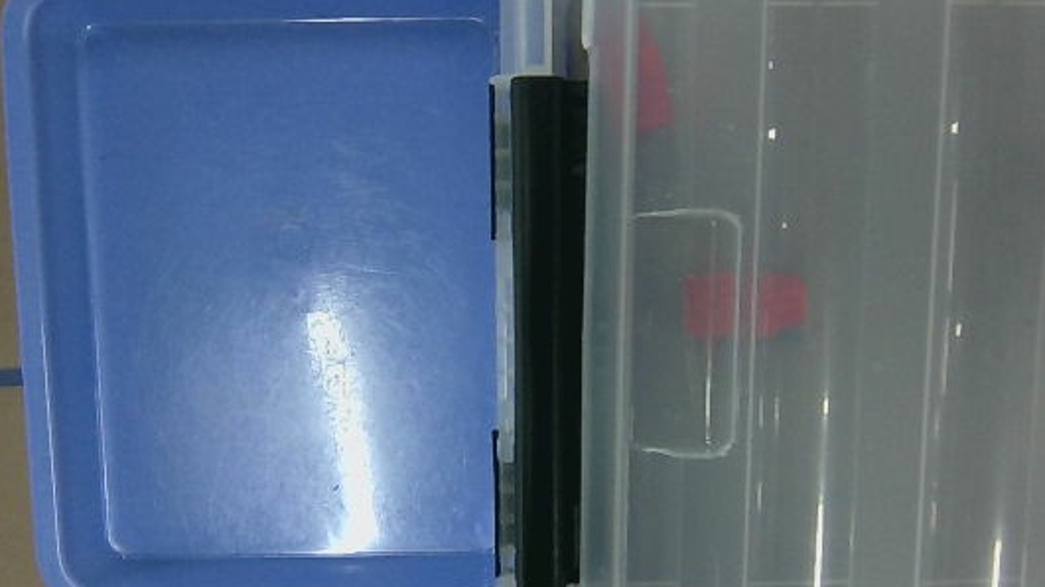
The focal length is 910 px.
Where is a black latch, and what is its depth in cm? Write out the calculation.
Pixel: (549, 103)
Opposite edges: (515, 336), (580, 336)
Size in the image = 580 - 515 = 65 px
True size ≈ 2.3 cm
Distance from the camera = focal length * true size / size in the image = 910 * 2.3 / 65 = 32.2 cm
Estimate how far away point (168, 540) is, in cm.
49.4
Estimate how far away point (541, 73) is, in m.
0.304
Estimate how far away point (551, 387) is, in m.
0.314
